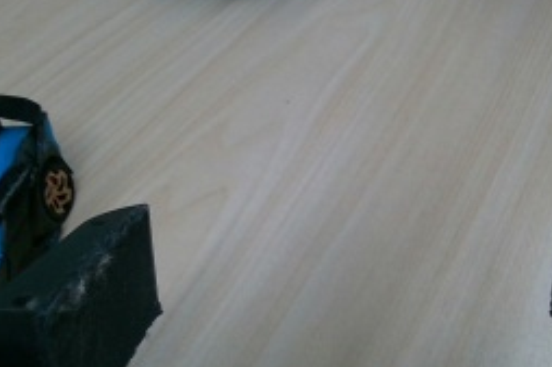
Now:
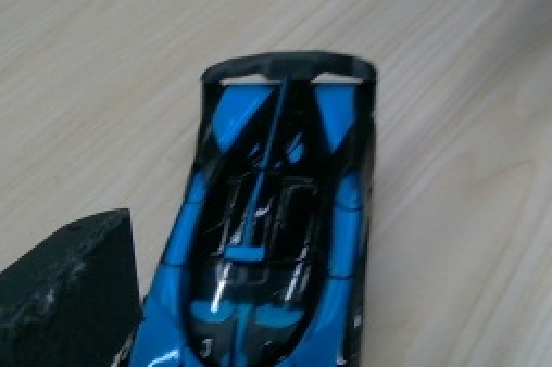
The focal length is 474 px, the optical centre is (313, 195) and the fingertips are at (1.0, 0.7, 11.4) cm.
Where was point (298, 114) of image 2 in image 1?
out of view
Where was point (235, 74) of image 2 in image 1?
out of view
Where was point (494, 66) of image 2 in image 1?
[215, 97]
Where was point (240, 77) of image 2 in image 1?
out of view
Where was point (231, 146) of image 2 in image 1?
out of view
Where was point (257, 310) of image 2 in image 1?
out of view
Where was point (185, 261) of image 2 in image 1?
out of view
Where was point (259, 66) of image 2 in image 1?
out of view
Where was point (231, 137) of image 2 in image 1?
out of view
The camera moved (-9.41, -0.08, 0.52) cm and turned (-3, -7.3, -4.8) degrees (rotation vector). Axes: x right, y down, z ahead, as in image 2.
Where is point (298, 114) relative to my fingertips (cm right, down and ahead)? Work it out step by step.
Same point in image 1: out of view, so can't triangulate
Estimated depth ≈ 17.0 cm
Right of the camera = (x − centre x) × depth ÷ focal length = (298 − 313) × 17.0 ÷ 474 = -0.5 cm
Down from the camera = (y − centre y) × depth ÷ focal length = (114 − 195) × 17.0 ÷ 474 = -2.9 cm
From the fingertips = (right, down, depth) − fingertips = (-0.5, -2.9, 17.0) − (1.0, 0.7, 11.4) = (-1.5, -3.6, 5.6) cm
Would the fingertips close on that exact spot? no
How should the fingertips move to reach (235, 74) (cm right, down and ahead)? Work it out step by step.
Same point in image 1: out of view, so can't triangulate
Estimated depth ≈ 18.3 cm
Right of the camera = (x − centre x) × depth ÷ focal length = (235 − 313) × 18.3 ÷ 474 = -3.0 cm
Down from the camera = (y − centre y) × depth ÷ focal length = (74 − 195) × 18.3 ÷ 474 = -4.7 cm
From the fingertips = (right, down, depth) − fingertips = (-3.0, -4.7, 18.3) − (1.0, 0.7, 11.4) = (-4.0, -5.4, 6.9) cm
Would the fingertips close on that exact spot? no
